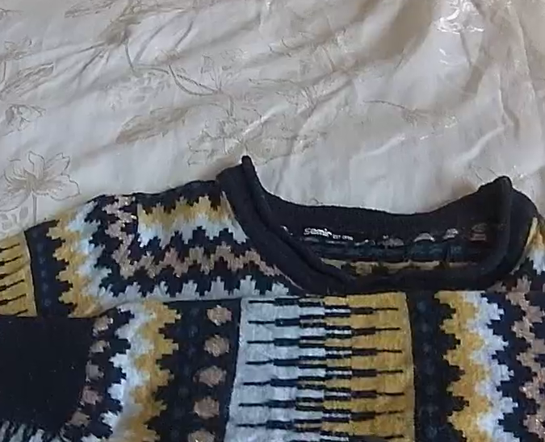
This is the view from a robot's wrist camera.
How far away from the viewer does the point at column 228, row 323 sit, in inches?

It's 12.0 in away.

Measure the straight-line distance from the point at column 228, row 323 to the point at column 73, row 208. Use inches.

Straight line: 6.1 in.

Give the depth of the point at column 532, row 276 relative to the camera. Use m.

0.311 m from the camera.

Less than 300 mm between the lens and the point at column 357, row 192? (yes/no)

no

